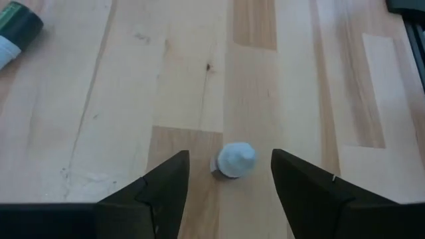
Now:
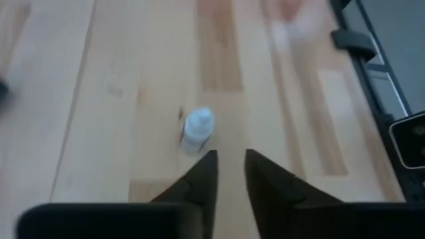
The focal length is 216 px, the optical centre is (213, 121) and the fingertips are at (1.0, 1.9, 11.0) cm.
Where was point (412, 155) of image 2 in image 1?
out of view
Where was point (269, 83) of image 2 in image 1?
[305, 45]
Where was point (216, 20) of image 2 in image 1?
out of view
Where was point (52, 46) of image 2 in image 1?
out of view
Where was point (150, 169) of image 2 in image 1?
[173, 117]
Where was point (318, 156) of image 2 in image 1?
[353, 126]
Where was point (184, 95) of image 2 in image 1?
[212, 48]
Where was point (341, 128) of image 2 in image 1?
[385, 104]
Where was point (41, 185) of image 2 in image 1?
[71, 119]
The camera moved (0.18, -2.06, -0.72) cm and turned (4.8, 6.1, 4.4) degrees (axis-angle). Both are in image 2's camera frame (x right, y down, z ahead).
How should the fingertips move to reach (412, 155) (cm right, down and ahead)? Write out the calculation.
Match in image 1: out of view, so can't triangulate
Depth ~ 18.8 cm
Right of the camera ~ 17.6 cm
Down from the camera ~ 3.0 cm
Offset = (right, down, depth) - fingertips = (17.6, 3.0, 18.8) - (1.0, 1.9, 11.0) = (16.6, 1.1, 7.8) cm
Would the fingertips close on that exact spot? no
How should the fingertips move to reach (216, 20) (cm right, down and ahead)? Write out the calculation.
Match in image 1: out of view, so can't triangulate
Depth ~ 23.3 cm
Right of the camera ~ 0.2 cm
Down from the camera ~ -11.0 cm
Offset = (right, down, depth) - fingertips = (0.2, -11.0, 23.3) - (1.0, 1.9, 11.0) = (-0.8, -12.9, 12.3) cm
Would the fingertips close on that exact spot? no
